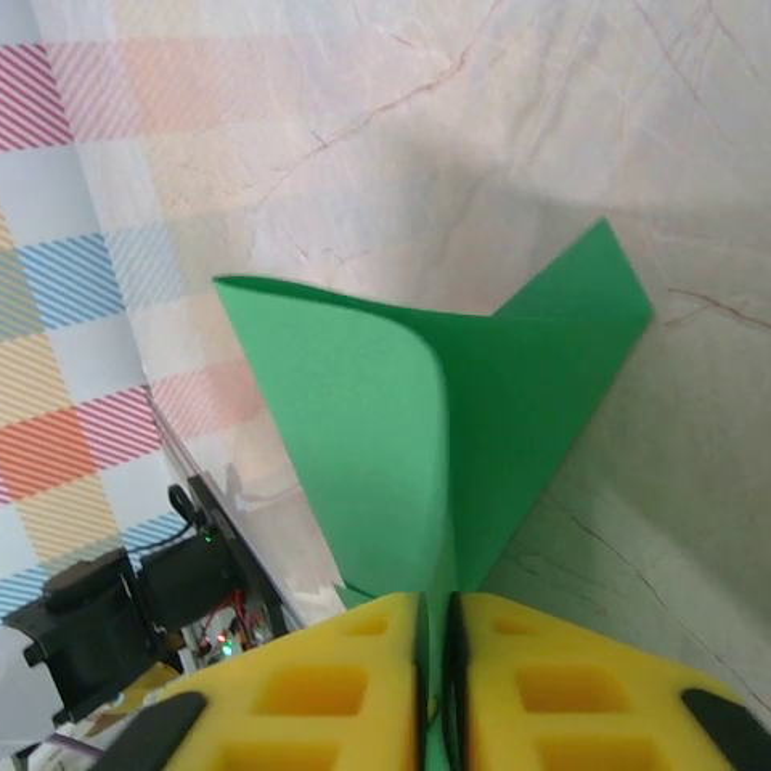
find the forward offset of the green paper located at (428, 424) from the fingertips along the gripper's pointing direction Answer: About 2.1 centimeters
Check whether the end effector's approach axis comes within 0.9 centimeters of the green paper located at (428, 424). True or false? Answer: False
